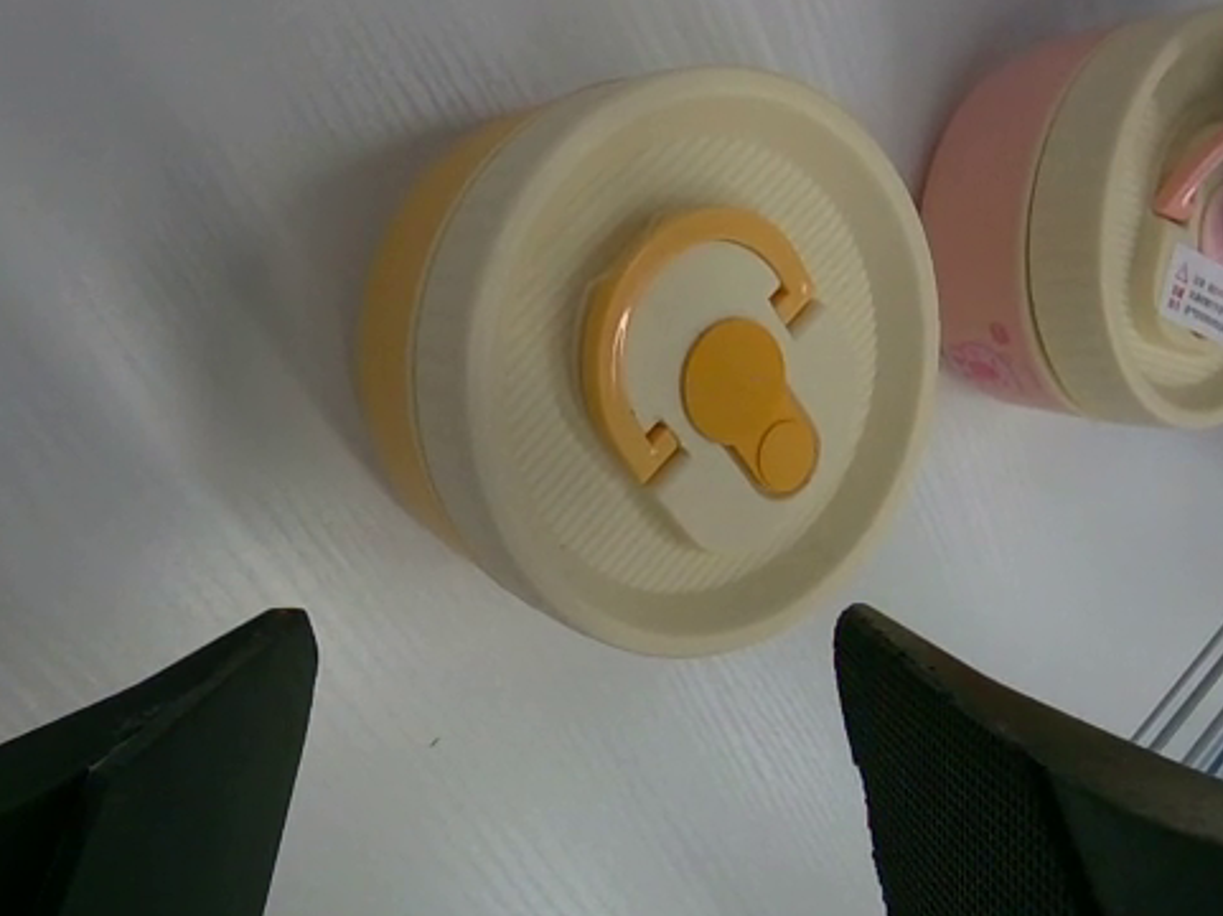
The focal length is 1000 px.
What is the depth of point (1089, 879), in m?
0.075
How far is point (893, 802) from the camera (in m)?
0.122
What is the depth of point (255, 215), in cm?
20.5
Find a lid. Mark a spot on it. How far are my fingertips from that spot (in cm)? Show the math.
Where the fingertips would meet: pixel (565, 633), depth: about 14.9 cm
Lid: pixel (680, 311), depth: about 18.7 cm
Forward = object depth - fingertip depth = 18.7 - 14.9 = 3.8 cm
Right of the fingertips: about 2.2 cm
Down from the fingertips: about -5.5 cm
Straight-line distance = sqrt(forward^2 + right^2 + down^2) = sqrt(3.8^2 + 2.2^2 + (-5.5)^2) = 7.0 cm
